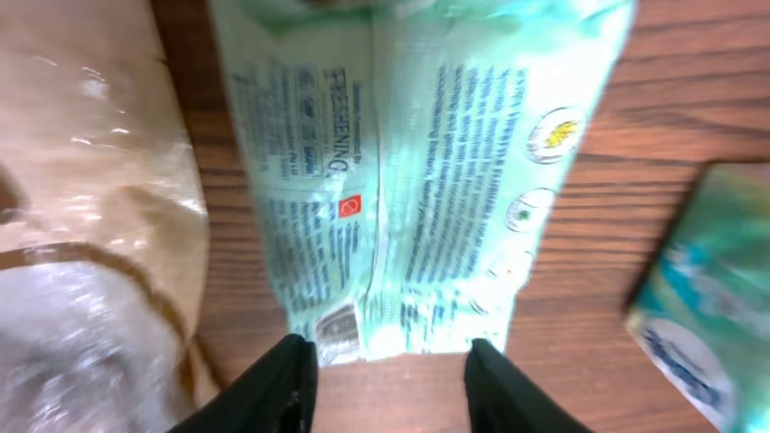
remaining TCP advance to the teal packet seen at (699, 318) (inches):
1.0
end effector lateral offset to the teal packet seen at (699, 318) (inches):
3.9 right
